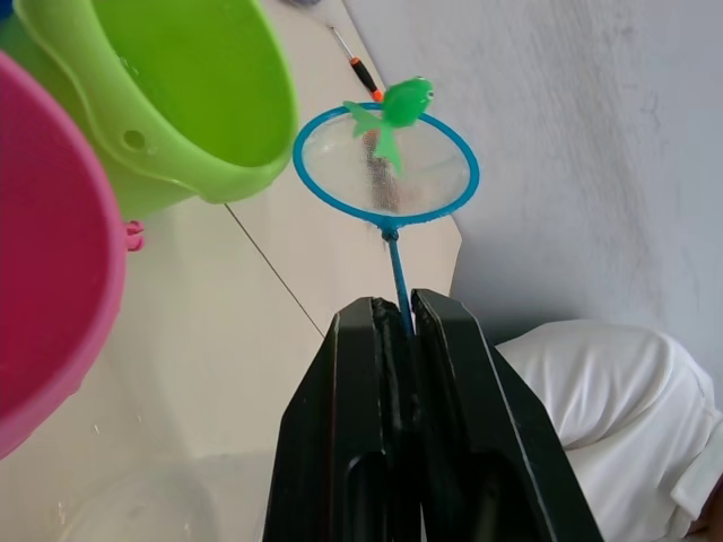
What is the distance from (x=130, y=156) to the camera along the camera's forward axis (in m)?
0.145

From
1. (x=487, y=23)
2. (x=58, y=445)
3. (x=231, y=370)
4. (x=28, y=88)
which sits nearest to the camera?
(x=28, y=88)

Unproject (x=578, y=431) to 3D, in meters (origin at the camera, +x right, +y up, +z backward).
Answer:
(0.348, -0.258, -0.702)

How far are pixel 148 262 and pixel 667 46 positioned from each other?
60.2 centimetres

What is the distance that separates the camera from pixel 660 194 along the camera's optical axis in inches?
25.33

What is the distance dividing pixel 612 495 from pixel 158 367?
0.708 m

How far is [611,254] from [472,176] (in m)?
0.693

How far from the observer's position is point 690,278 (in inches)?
29.49

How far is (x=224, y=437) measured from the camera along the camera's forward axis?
23.0cm

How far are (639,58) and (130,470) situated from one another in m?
0.647

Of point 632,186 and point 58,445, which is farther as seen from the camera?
point 632,186

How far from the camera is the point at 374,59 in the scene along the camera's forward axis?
0.629m

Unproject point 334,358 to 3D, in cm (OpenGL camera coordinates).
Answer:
(-0.4, -1.4, -6.9)

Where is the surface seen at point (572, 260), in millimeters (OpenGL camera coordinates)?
(375, 17, -783)

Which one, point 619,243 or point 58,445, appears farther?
point 619,243

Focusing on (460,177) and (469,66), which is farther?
(469,66)

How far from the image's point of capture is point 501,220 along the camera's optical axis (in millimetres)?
753

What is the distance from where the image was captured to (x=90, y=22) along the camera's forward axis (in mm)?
128

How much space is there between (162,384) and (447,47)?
1.838ft

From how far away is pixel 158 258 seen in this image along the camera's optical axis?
229 millimetres

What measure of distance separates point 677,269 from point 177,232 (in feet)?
2.651

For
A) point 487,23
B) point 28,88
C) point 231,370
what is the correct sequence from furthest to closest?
1. point 487,23
2. point 231,370
3. point 28,88

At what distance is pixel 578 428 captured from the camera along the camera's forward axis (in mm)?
702
